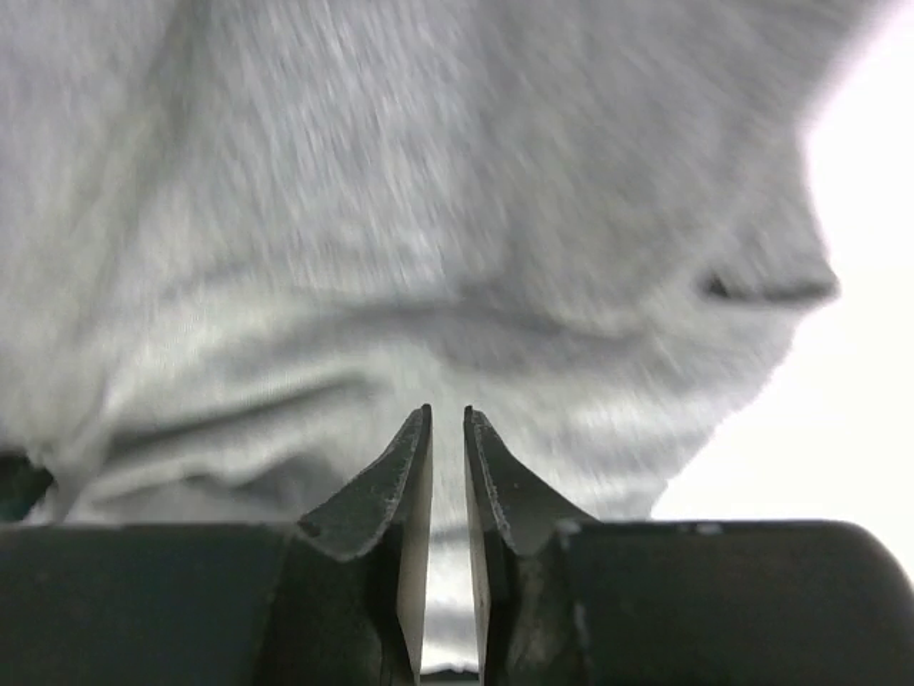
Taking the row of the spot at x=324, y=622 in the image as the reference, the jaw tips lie above it.
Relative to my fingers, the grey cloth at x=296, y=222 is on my left.
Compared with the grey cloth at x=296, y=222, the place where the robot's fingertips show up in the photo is lower.
